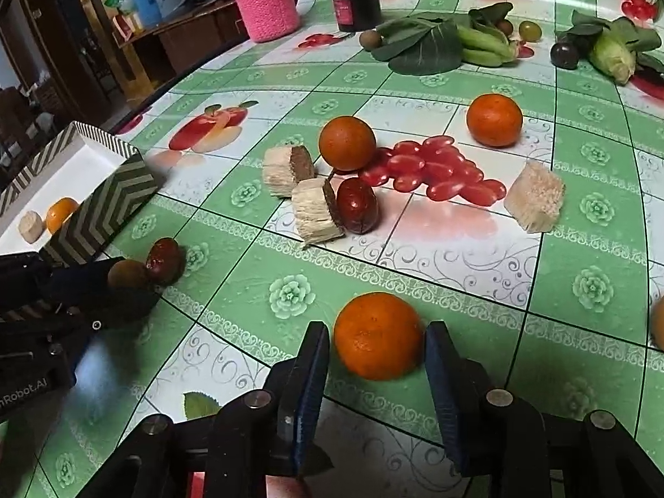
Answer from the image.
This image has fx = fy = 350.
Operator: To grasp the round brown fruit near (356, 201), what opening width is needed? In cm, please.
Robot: 1.8 cm
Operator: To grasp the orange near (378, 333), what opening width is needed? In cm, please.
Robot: 3.0 cm
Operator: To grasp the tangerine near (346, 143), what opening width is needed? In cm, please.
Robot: 3.1 cm
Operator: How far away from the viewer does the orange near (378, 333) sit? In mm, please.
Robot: 108 mm
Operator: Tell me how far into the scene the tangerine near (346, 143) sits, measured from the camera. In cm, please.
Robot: 17.7 cm
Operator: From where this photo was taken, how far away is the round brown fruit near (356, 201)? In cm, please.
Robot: 15.4 cm
